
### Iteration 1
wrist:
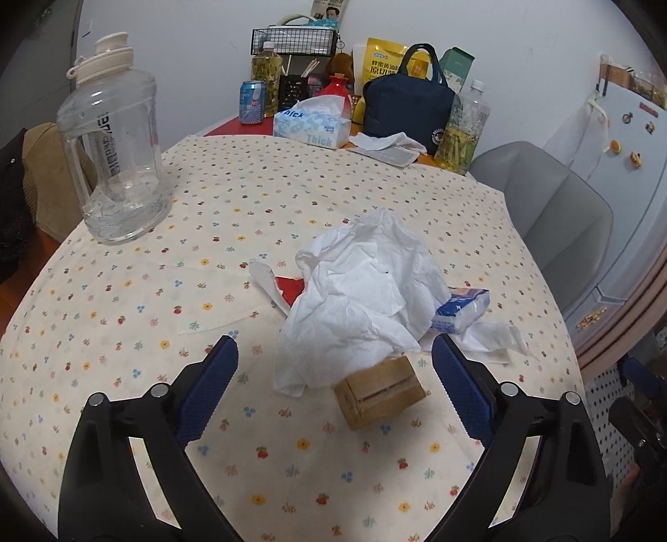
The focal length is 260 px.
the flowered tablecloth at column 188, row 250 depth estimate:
22.1 centimeters
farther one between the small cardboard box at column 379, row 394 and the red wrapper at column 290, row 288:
the red wrapper
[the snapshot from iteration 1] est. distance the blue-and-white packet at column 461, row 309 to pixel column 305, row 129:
42.1 centimeters

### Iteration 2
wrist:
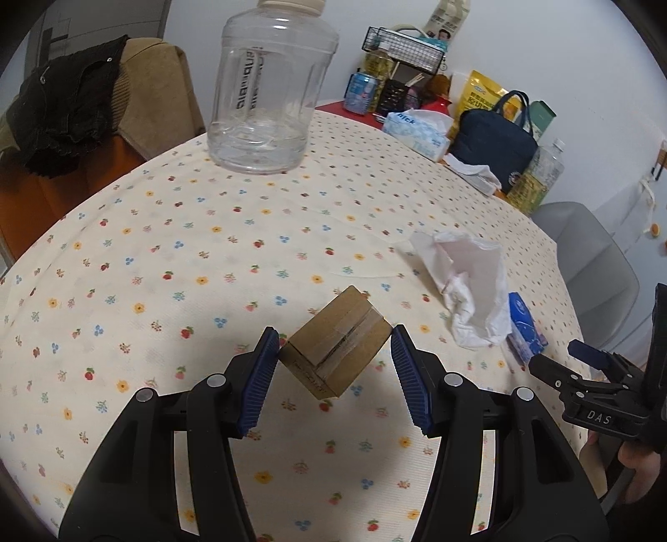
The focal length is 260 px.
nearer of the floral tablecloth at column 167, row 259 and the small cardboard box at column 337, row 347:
the small cardboard box
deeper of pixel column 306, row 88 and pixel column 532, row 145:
pixel column 532, row 145
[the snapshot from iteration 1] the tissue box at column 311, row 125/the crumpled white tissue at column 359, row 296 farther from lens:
the tissue box
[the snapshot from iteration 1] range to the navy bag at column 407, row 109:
49.7 centimeters
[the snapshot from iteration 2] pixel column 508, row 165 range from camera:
51.6 centimeters
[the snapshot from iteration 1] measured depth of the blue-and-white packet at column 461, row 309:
14.8 centimeters
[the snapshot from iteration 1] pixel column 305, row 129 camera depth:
42.9 centimeters
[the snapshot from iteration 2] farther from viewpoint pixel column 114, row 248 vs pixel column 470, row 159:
pixel column 470, row 159
